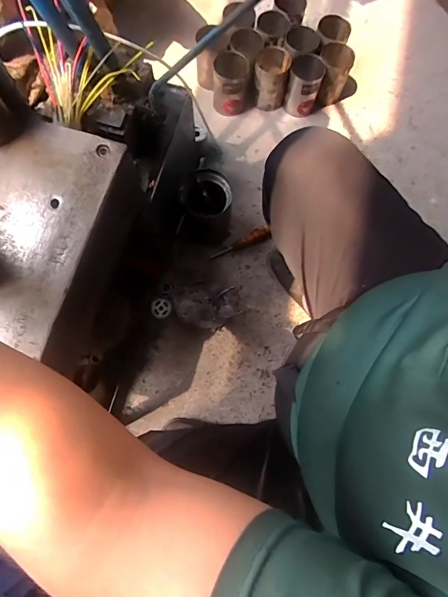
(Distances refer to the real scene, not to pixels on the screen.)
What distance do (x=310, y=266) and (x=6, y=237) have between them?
417mm

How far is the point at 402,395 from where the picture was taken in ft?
0.929

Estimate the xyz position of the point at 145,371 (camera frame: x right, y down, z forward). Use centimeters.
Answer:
(-18.5, 17.1, 88.0)

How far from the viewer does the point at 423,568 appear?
190 mm

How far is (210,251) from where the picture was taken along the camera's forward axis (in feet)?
3.144

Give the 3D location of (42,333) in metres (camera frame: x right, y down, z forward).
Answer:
(-0.228, 0.044, 0.469)

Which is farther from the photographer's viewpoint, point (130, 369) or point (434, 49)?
point (434, 49)

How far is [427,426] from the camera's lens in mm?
241

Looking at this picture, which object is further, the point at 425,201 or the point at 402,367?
the point at 425,201

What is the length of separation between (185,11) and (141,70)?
70.2 cm

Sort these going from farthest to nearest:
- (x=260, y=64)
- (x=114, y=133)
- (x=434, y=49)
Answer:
(x=434, y=49) > (x=260, y=64) > (x=114, y=133)

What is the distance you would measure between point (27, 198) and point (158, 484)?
1.461ft

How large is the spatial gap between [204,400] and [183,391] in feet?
0.180

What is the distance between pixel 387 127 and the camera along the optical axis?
1056mm

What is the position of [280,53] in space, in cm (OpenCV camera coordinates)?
(14.9, -64.3, 97.9)

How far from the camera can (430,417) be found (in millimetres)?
247

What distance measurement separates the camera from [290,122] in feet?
3.540

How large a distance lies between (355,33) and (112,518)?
1.495m

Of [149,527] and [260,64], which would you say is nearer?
[149,527]

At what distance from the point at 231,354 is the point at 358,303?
49.3 centimetres

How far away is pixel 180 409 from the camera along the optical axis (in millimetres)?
865

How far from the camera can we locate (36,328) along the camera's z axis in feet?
1.535

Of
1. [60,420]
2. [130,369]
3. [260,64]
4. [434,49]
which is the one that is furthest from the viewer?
[434,49]
